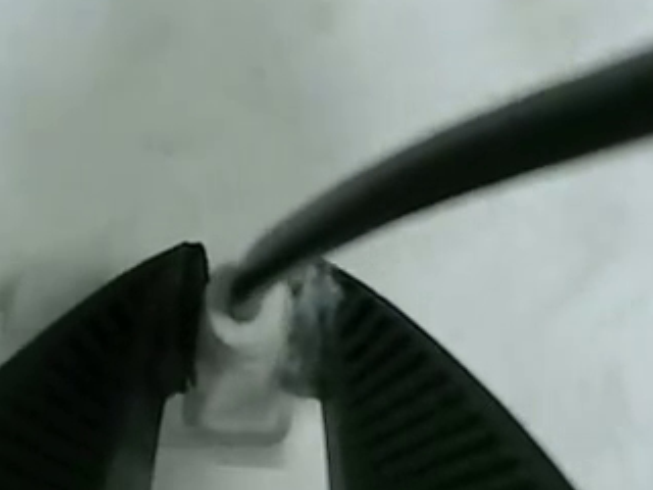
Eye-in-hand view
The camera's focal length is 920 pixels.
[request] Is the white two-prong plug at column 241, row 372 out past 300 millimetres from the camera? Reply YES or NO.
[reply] NO.
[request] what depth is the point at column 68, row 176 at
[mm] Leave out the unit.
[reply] 163
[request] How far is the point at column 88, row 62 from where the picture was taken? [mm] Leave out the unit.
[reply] 163
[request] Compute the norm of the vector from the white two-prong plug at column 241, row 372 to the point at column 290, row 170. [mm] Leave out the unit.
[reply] 45
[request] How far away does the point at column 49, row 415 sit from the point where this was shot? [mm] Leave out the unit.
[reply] 100
